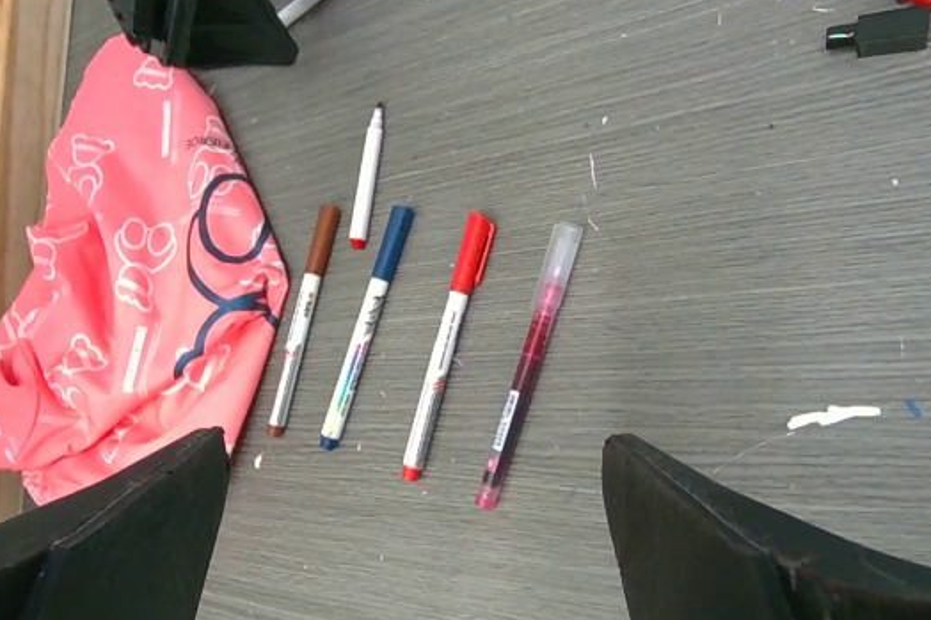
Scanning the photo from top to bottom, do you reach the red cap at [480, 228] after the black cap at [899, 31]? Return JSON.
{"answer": "yes"}
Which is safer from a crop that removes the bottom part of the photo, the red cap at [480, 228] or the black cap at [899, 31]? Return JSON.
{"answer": "the black cap"}
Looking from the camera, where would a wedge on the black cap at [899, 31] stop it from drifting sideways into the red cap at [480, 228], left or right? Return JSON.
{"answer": "left"}
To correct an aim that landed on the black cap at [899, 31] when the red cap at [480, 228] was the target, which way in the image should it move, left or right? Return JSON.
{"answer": "left"}
